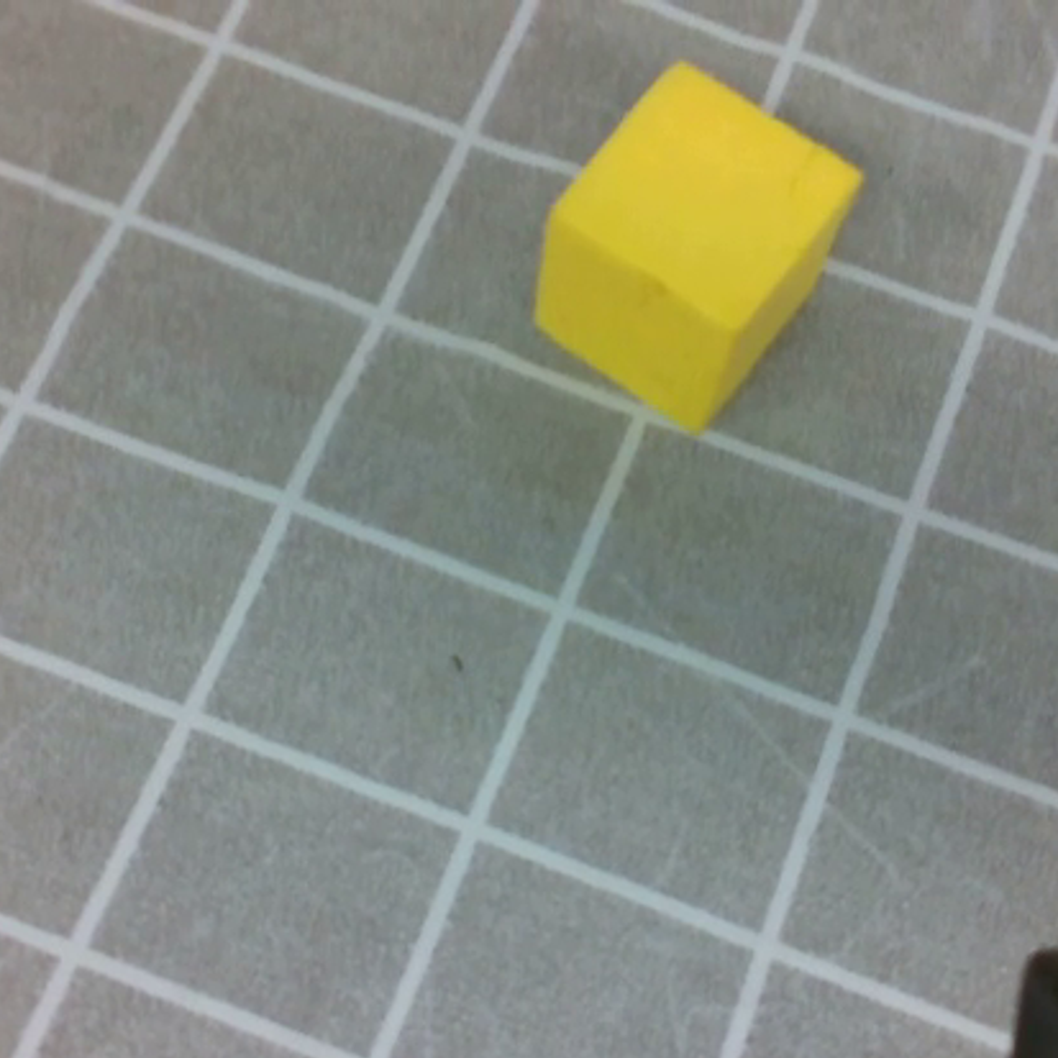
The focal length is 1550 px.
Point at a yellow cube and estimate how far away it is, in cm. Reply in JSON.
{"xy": [687, 242], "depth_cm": 23.7}
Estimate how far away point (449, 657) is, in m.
0.251
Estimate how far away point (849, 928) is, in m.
0.241
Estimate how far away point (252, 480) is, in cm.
25.9
